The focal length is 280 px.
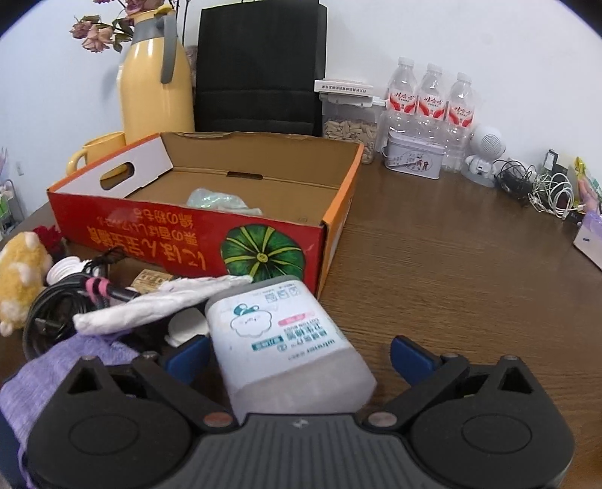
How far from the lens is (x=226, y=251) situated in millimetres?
184

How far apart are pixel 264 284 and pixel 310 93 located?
42.5 centimetres

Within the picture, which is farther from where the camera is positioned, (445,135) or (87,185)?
(445,135)

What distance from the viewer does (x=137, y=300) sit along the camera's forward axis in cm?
13.1

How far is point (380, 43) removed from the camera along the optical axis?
0.425 metres

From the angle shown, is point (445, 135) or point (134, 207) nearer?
point (134, 207)

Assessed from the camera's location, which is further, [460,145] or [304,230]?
[460,145]

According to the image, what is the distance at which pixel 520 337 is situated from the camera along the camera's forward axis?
18.2 cm

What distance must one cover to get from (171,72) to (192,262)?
1.182 ft

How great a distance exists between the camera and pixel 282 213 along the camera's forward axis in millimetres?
315

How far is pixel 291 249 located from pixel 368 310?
7.9 centimetres

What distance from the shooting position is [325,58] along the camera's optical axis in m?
0.473

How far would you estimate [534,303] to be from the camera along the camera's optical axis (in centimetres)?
21.6

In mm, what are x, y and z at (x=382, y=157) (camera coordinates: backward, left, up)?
(-528, -166, 232)

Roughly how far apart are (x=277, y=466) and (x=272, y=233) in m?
0.135

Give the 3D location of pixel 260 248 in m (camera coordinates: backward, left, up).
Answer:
(-0.174, 0.026, 0.014)

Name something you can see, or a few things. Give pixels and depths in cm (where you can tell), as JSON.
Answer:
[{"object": "desk", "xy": [451, 263], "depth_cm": 25.7}, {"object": "white cotton-pad pack", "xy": [286, 339], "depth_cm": 12.8}, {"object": "coiled black cable", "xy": [52, 309]}, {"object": "white cloth", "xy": [150, 309], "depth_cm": 12.8}, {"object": "red cardboard box", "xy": [195, 233], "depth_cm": 18.2}, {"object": "crinkled pale-green packet", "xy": [220, 201], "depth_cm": 20.5}]

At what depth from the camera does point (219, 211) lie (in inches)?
6.48
